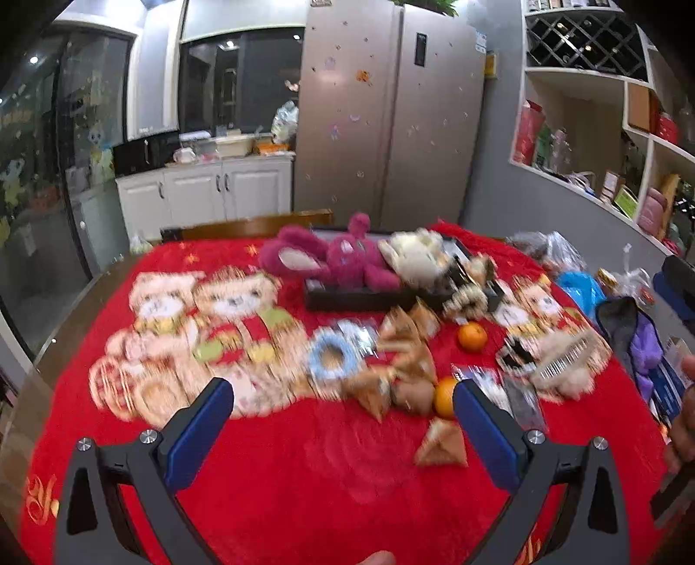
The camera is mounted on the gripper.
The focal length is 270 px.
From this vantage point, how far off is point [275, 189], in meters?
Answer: 1.558 m
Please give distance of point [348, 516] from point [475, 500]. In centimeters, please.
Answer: 11.6 cm
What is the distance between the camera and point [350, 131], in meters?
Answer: 1.044 m
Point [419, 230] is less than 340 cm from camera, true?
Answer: Yes
